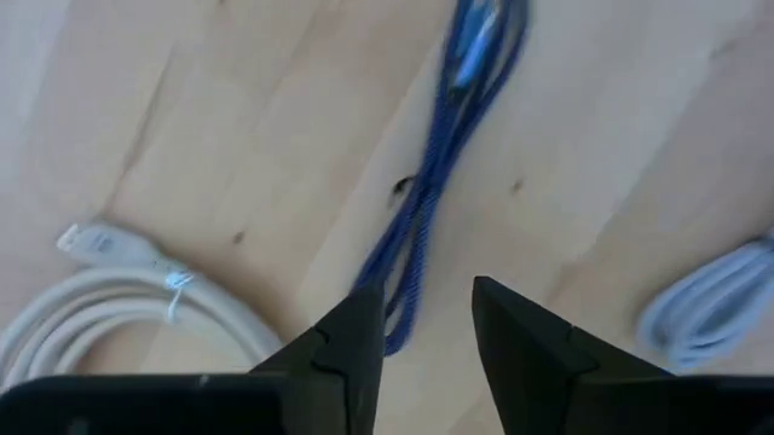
The fingertips would draw level with the white plug after a forward move of 2.3 in.
The lateral move that lines the hand up with the white plug is 5.3 in left.
